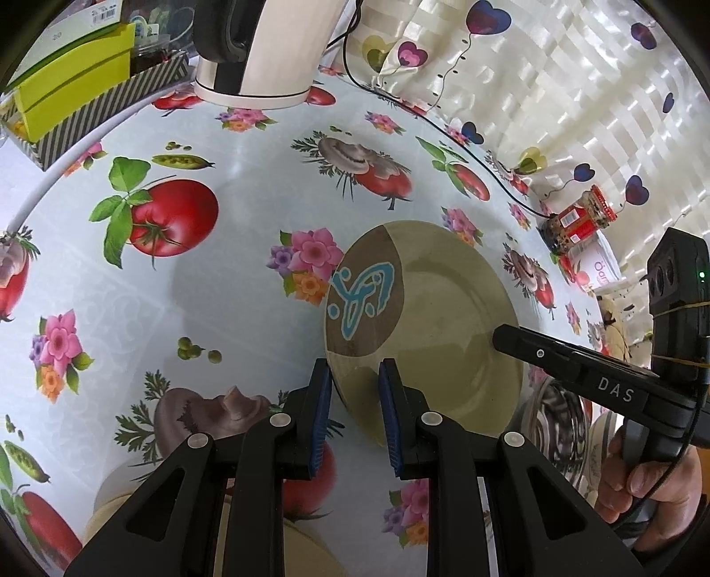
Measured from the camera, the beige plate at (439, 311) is 16.6cm away.
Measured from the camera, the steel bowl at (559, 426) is 18.5cm away.
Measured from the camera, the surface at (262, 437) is 6.8cm away.
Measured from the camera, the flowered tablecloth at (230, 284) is 14.6cm away.
